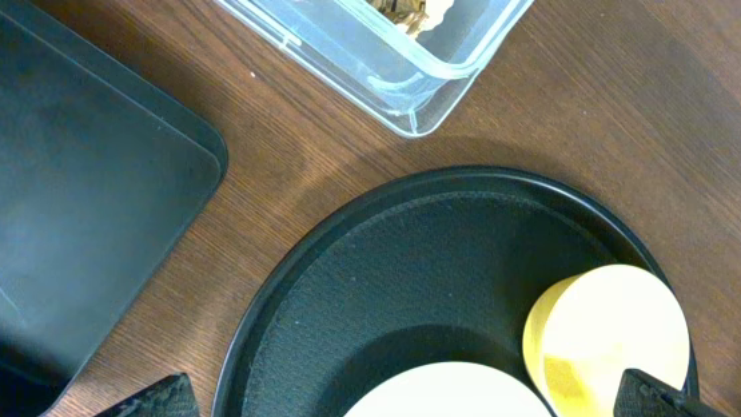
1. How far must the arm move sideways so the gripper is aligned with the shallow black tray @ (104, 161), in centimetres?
18.4 cm to the left.
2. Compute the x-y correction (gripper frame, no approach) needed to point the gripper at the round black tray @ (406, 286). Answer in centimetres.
0.2 cm to the left, then 9.1 cm down.
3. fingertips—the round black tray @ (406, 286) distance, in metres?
Roughly 0.212 m.
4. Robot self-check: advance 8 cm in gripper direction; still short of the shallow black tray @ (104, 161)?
Yes.
